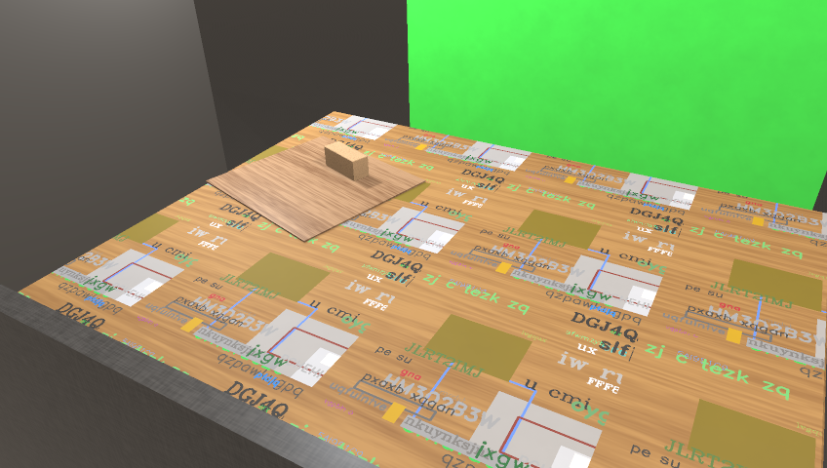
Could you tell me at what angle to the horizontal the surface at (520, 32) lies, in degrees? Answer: About 90 degrees.
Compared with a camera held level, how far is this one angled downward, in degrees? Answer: About 33 degrees.
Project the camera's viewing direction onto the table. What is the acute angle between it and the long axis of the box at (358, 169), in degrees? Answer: About 40 degrees.
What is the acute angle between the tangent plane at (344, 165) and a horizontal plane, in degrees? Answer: About 90 degrees.
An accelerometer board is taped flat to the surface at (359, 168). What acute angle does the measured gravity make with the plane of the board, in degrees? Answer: About 0 degrees.
